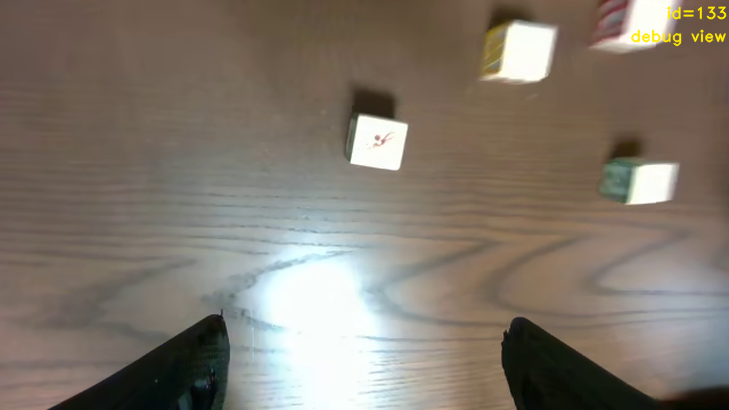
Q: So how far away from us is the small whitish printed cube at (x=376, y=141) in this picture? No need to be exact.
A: 0.22 metres.
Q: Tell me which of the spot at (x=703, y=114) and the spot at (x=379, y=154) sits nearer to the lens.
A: The spot at (x=379, y=154).
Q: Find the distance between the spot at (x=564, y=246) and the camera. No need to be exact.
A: 0.31 metres.
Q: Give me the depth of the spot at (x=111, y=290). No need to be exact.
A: 0.25 metres.
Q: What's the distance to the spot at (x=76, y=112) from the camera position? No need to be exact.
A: 0.21 metres.
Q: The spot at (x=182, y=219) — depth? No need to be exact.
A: 0.24 metres.
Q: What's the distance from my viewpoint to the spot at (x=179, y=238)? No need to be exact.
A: 0.24 metres.
